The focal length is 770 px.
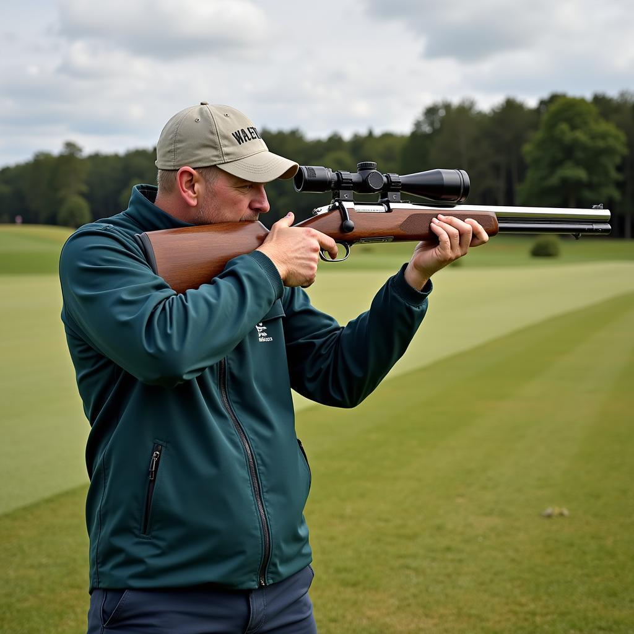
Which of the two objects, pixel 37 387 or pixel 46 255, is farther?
pixel 46 255

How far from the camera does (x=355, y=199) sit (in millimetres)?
3369

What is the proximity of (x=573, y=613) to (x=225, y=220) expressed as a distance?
3256 millimetres

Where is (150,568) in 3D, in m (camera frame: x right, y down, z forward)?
(-0.49, 0.75, 2.27)

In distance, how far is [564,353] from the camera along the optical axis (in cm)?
1384

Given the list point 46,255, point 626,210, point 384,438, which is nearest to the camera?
point 384,438

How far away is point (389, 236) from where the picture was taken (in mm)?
3260

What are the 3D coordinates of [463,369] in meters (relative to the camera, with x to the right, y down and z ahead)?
(2.37, 0.86, 12.39)

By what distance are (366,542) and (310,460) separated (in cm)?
200

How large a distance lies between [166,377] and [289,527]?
697 millimetres

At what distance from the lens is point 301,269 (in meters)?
2.57

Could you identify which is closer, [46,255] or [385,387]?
[385,387]

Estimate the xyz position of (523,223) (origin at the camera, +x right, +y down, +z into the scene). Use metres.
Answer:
(0.93, -0.42, 3.44)

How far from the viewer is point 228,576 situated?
7.62ft

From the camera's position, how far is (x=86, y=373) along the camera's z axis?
2.43m

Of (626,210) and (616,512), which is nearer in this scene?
(616,512)

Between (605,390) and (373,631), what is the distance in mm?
7282

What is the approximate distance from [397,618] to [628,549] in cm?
192

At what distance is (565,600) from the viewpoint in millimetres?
4590

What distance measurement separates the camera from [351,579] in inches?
193

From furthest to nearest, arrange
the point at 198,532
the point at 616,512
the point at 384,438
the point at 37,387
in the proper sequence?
1. the point at 37,387
2. the point at 384,438
3. the point at 616,512
4. the point at 198,532

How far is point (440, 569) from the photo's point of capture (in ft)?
16.5

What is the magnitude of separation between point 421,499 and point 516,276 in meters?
31.1
